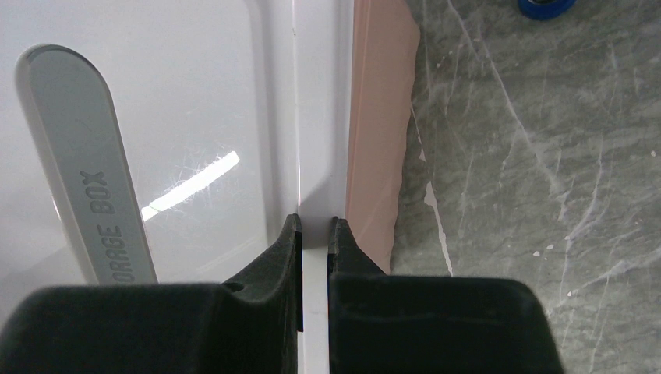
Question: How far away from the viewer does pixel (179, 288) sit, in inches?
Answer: About 1.3 inches from the camera.

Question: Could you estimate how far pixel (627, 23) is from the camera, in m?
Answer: It's 0.211 metres away.

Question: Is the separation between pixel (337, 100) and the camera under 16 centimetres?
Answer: yes

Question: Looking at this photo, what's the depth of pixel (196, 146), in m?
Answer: Looks like 0.138 metres.

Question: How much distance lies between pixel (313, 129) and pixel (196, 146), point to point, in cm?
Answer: That's roughly 5.0 centimetres.

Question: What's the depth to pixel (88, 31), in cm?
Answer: The camera is 12.0 centimetres from pixel (88, 31).

